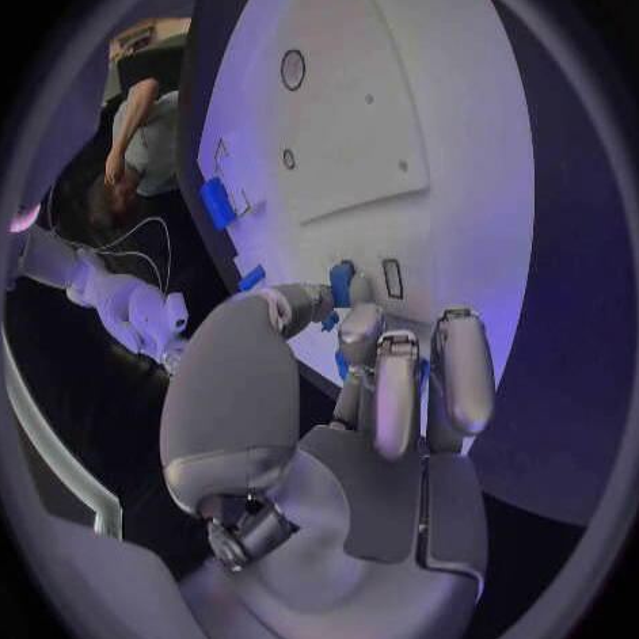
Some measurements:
From this vantage point, how far off is the spot at (204, 152)? No need to be exact. Write numbers in words. twenty centimetres
Camera distance of the spot at (373, 224)? No need to be exact. Write numbers in words. eleven centimetres
Work out how far the spot at (320, 160) is from the camera's viewpoint. No need to be exact. Write numbers in words. ten centimetres
What's the 3D distance the spot at (274, 219) to the spot at (417, 232)? No need to be exact. Write numbers in words. fourteen centimetres
State how much farther from the camera the spot at (369, 257) is than the spot at (417, 232). No need to be exact. Write numbers in words. three centimetres
Estimate how far from the lens the spot at (274, 219) is. No need to be exact. Write numbers in words. seventeen centimetres
depth of the spot at (377, 215)
No need to be exact. Write numbers in words. ten centimetres
need distance the spot at (377, 215) to the spot at (320, 160)
No need to be exact. Write numbers in words. four centimetres
